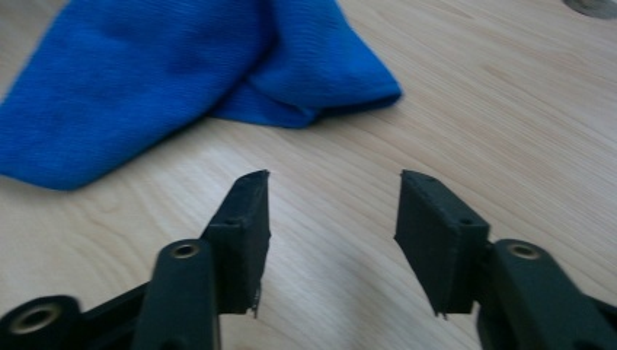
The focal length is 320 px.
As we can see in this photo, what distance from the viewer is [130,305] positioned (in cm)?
6.4

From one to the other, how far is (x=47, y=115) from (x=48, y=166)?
26mm

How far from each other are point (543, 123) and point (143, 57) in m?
0.226

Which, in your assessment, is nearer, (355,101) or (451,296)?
(451,296)

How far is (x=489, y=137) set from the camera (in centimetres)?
17.8

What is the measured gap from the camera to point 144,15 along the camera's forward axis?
154 mm

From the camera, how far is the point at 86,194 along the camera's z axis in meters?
0.144

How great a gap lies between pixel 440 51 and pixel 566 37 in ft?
0.359

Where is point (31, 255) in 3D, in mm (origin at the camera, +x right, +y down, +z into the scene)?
(-112, 33, 127)

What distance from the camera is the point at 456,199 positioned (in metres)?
0.080

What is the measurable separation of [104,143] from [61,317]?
11.4 centimetres

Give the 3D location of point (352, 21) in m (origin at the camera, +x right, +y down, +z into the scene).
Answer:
(0.034, -0.116, 0.239)

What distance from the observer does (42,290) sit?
0.120 metres

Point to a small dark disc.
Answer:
(592, 6)

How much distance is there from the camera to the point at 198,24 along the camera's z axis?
15.4 cm

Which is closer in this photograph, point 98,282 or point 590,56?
point 98,282

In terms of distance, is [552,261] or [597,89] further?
[597,89]

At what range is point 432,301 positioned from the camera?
0.079 metres
